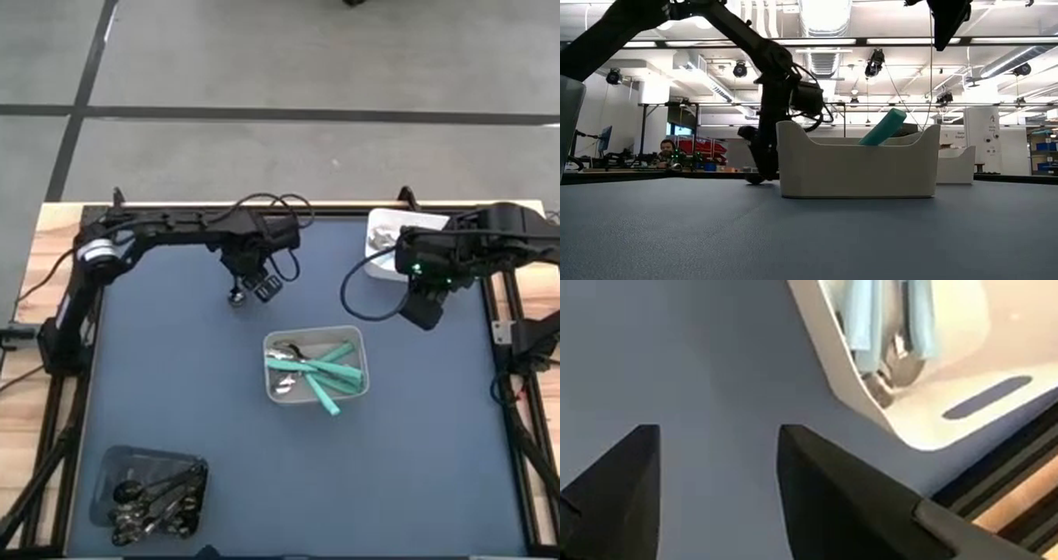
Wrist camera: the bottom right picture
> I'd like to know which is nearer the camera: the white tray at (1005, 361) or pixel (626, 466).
pixel (626, 466)
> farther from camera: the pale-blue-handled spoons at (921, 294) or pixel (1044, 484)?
pixel (1044, 484)
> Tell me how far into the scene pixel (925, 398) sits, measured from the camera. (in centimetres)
38.7
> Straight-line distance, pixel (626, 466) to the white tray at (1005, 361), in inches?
13.8
